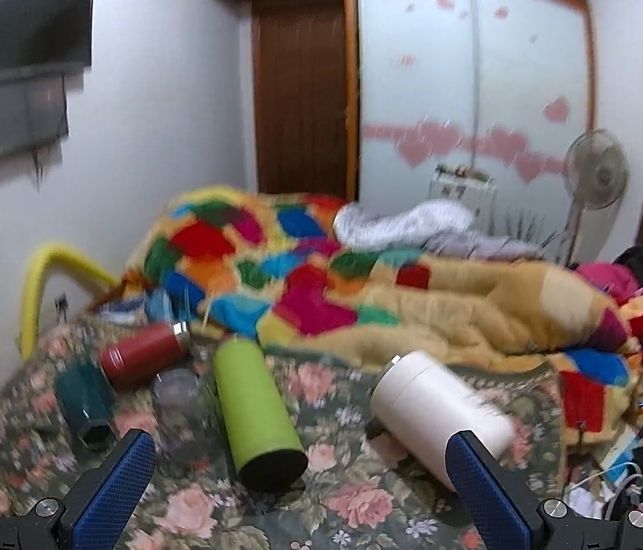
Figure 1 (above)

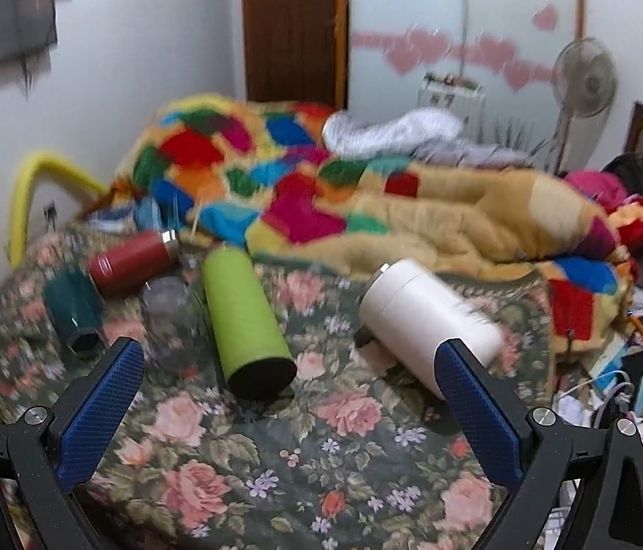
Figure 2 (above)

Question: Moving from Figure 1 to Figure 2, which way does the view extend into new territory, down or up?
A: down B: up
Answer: A

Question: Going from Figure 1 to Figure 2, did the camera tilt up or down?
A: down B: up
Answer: A

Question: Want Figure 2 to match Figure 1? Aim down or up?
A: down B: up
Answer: B

